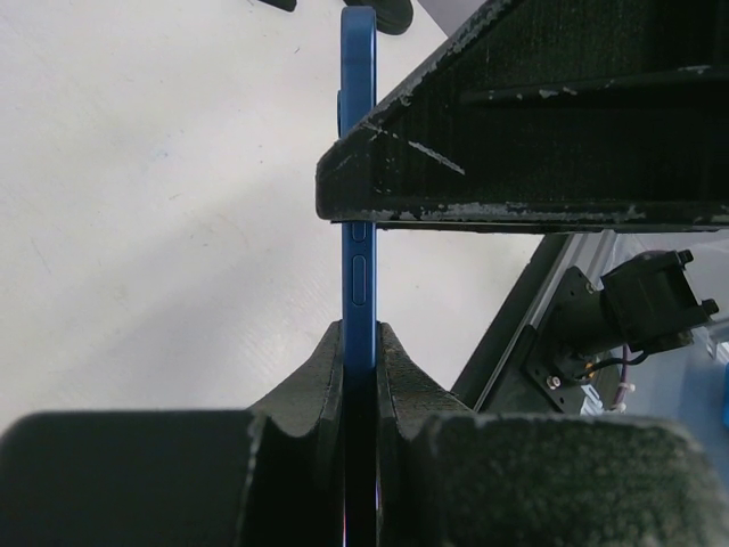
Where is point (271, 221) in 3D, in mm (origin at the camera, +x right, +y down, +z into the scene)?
(-78, -48, 366)

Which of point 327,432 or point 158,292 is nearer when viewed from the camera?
point 327,432

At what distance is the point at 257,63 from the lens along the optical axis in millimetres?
427

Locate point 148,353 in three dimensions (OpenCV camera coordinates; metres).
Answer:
(-0.138, 0.046, 0.280)

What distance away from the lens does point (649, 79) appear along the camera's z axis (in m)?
0.076

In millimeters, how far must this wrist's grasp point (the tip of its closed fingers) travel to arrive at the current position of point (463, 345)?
294

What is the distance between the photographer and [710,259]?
39.6cm

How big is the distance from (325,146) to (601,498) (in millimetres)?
430

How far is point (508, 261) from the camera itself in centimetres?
51.4

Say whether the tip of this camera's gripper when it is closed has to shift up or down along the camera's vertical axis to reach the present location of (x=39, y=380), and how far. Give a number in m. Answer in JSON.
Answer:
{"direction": "down", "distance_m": 0.038}

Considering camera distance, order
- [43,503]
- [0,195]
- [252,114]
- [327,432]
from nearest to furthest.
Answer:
[43,503] < [327,432] < [0,195] < [252,114]

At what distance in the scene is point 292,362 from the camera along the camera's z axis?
0.328 m

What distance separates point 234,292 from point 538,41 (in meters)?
0.280

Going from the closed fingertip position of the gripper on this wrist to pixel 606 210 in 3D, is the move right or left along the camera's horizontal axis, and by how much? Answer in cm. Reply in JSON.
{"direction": "right", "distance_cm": 4.5}

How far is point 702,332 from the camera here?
69.6 cm

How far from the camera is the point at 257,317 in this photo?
0.328 meters

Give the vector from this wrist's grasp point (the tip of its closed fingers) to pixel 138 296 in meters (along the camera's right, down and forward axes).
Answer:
(-0.148, -0.007, 0.140)

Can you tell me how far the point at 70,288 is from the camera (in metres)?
0.270

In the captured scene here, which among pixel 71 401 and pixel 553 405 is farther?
pixel 553 405

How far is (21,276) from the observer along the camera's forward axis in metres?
0.260

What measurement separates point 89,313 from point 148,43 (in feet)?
0.789

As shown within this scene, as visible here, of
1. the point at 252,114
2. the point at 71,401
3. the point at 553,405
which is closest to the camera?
the point at 71,401

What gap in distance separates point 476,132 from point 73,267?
0.919 feet

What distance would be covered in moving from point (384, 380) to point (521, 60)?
6.8cm

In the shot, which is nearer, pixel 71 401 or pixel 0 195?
pixel 71 401

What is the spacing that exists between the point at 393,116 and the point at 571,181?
3.6 centimetres

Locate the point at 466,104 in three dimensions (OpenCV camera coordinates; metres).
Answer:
(0.019, -0.034, 0.086)
